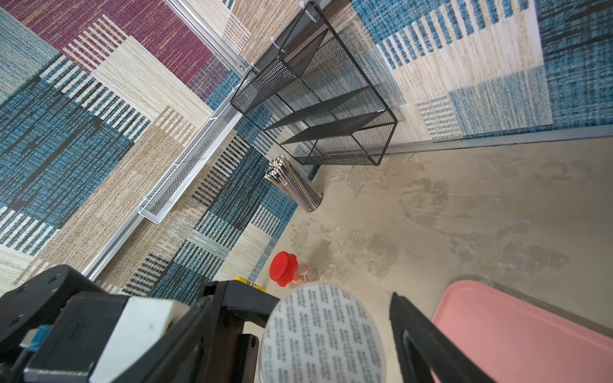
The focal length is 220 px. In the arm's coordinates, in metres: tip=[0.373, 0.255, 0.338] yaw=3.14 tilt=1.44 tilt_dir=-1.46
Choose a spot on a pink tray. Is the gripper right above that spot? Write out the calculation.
Pink tray: pixel (524, 345)
Where the gripper would land: (308, 314)
Offset right in the picture ≈ 0.069 m
Offset up in the picture ≈ 0.058 m (as if seen from straight overhead; perspective puts the point's pixel below the landing spot)
Picture right, in the arm's axes = (cos(yaw), sin(yaw)) = (cos(3.14), sin(3.14)) = (-1.000, 0.002)
Picture up, in the arm's axes = (-sin(yaw), cos(yaw)) = (-0.002, -1.000)
Move = offset right × picture right + offset up × picture up = 0.069 × (-1.000, 0.002) + 0.058 × (-0.002, -1.000) = (-0.069, -0.058) m
New position = tip + move = (0.373, 0.255) + (-0.069, -0.058) = (0.304, 0.197) m
Distance to move = √((-0.069)² + (-0.058)²) = 0.090 m
Lined up (within 0.02 m)? 0.090 ≥ 0.02, so no
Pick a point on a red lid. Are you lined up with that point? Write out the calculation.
Red lid: pixel (284, 265)
Where the gripper would land: (308, 314)
Offset right in the picture ≈ -0.245 m
Offset up in the picture ≈ 0.251 m
Picture right, in the arm's axes = (cos(yaw), sin(yaw)) = (cos(3.14), sin(3.14)) = (-1.000, 0.002)
Picture up, in the arm's axes = (-sin(yaw), cos(yaw)) = (-0.002, -1.000)
Move = offset right × picture right + offset up × picture up = -0.245 × (-1.000, 0.002) + 0.251 × (-0.002, -1.000) = (0.244, -0.251) m
New position = tip + move = (0.373, 0.255) + (0.244, -0.251) = (0.617, 0.004) m
Distance to move = √(0.244² + (-0.251)²) = 0.350 m
Lined up (within 0.02 m)? 0.350 ≥ 0.02, so no
